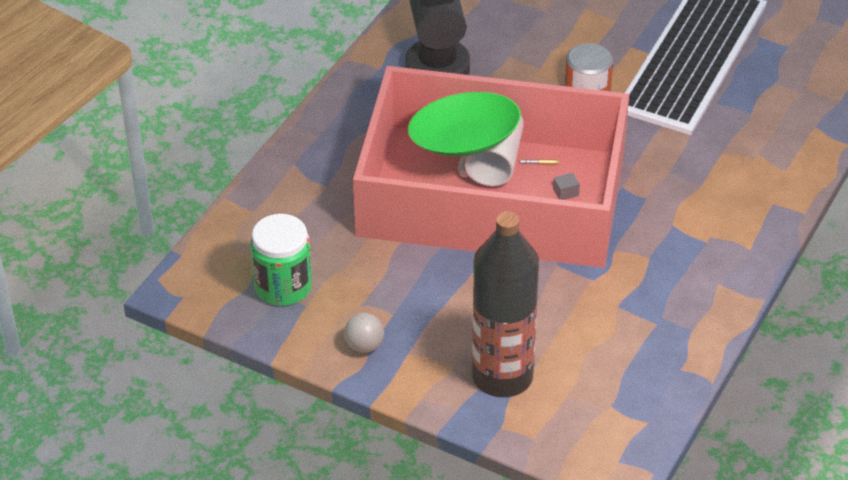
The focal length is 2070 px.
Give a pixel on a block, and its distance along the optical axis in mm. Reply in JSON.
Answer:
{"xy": [566, 186], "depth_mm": 3176}

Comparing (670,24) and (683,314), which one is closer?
(683,314)

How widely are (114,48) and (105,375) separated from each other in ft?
1.98

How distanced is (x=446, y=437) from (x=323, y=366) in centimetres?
21.8

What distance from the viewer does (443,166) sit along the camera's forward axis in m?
3.25

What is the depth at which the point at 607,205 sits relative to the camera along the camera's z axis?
3016 mm

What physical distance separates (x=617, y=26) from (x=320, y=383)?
0.92 metres

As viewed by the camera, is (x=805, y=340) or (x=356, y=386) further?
(x=805, y=340)

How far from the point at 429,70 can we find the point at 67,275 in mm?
1026

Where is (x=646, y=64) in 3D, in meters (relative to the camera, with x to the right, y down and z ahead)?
(0.365, -0.288, 3.397)

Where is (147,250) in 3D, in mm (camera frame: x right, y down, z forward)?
(-543, 21, 4069)

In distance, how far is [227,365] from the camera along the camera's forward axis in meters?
3.86

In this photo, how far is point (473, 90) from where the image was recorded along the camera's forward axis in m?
3.23

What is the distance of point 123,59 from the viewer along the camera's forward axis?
3.77m

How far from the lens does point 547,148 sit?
3.27 meters

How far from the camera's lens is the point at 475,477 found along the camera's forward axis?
367.1 cm

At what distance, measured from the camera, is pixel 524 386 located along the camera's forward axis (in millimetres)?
2919

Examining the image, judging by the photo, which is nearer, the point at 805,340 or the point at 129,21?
the point at 805,340

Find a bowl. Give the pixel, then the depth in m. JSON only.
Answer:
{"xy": [464, 123], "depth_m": 3.192}
